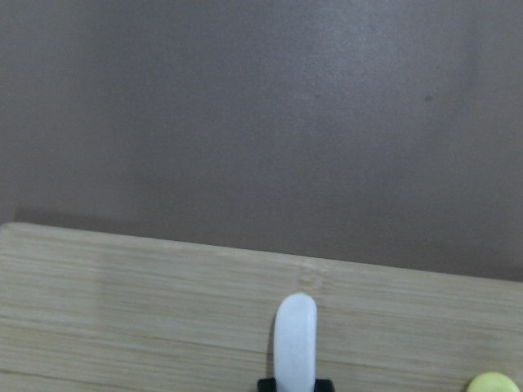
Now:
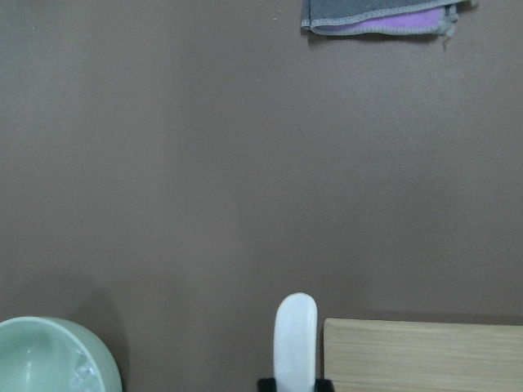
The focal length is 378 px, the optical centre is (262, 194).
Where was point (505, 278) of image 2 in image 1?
[290, 188]
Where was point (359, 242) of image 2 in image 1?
[94, 114]
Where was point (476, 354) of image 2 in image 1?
[215, 288]
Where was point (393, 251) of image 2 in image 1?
[142, 134]
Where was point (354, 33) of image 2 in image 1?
out of view
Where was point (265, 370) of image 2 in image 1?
out of view
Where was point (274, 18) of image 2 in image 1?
out of view
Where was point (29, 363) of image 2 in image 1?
out of view
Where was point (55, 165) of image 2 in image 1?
out of view
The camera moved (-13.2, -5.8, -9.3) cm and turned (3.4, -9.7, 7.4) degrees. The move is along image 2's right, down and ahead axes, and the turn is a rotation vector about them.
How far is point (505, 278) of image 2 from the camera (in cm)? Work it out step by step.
In image 1: (290, 188)
Lens distortion: small
Without the rotation = (290, 188) rotated by (-3.4, 9.7, -7.4) degrees = (356, 203)
Shift in x = 356 - 505 = -149 px
Pixels from centre = 356 - 262 = 94 px
Depth = (focal length * move right - pixels from centre * move ahead) / shift = (378 * (-13.2) - 94 * (-9.3)) / (-149) = (-4989.6 - (-874.2)) / (-149) = -4115.4 / (-149) = 27.6 cm
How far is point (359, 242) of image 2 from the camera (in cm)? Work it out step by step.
In image 1: (94, 114)
Lens distortion: small
Without the rotation = (94, 114) rotated by (-3.4, 9.7, -7.4) degrees = (160, 158)
Shift in x = 160 - 359 = -199 px
Pixels from centre = 160 - 262 = -102 px
Depth = (focal length * move right - pixels from centre * move ahead) / shift = (378 * (-13.2) - (-102) * (-9.3)) / (-199) = (-4989.6 - 948.6) / (-199) = -5938.2 / (-199) = 29.8 cm
